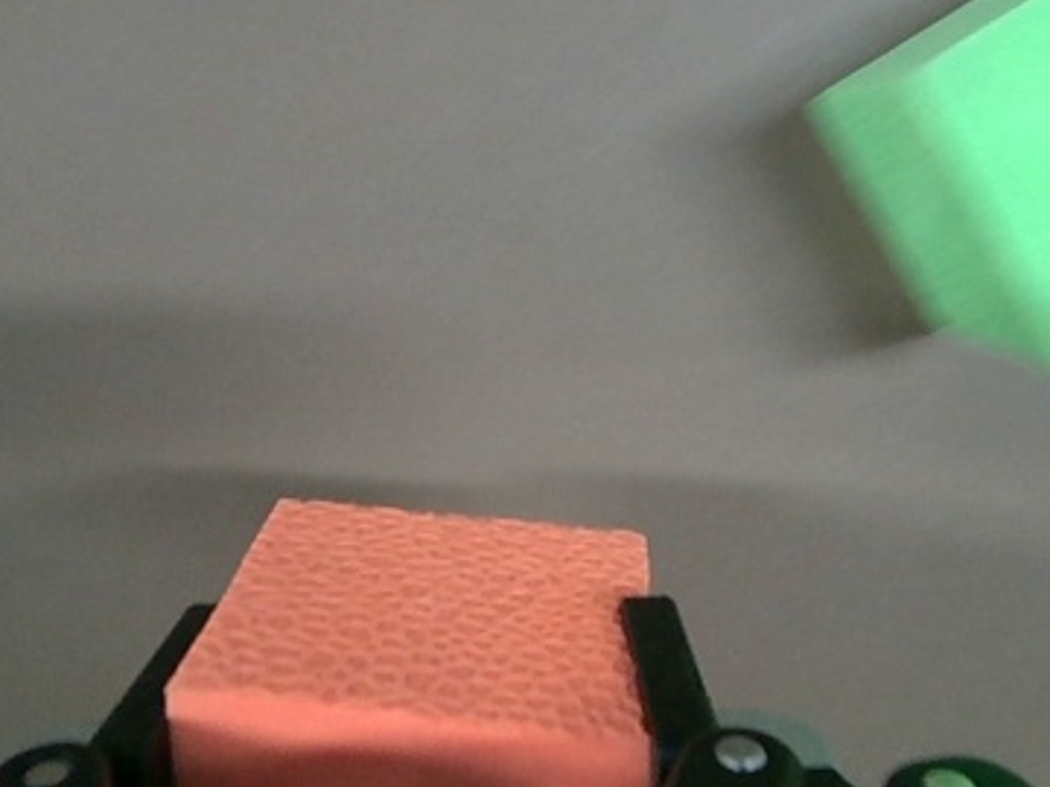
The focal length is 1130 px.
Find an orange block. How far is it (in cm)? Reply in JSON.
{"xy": [403, 712], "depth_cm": 12.2}
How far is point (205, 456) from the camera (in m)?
0.255
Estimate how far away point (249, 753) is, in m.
0.124
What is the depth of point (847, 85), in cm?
23.0
